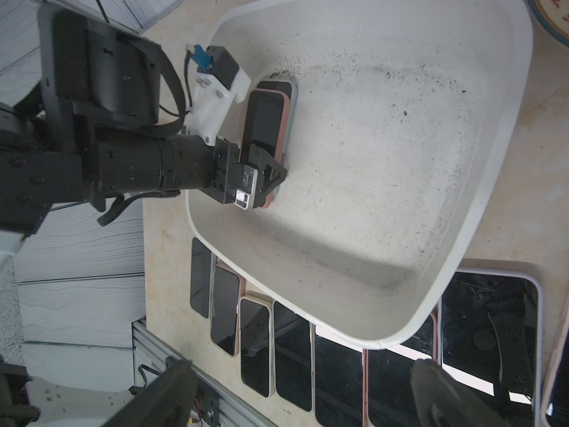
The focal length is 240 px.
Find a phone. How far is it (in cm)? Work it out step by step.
Pixel: (256, 309)
Opposite edges: (256, 297), (257, 392)
Apparent span = √((257 − 256)² + (392 − 297)²) = 95 px
Physical span ≈ 15.9 cm
Depth = focal length × physical span ÷ apparent span = 240 × 15.9 ÷ 95 = 40.2 cm
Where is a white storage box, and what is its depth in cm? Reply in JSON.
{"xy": [410, 73], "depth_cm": 24.4}
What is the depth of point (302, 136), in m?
0.325
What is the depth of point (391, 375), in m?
0.276
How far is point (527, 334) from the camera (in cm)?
20.5
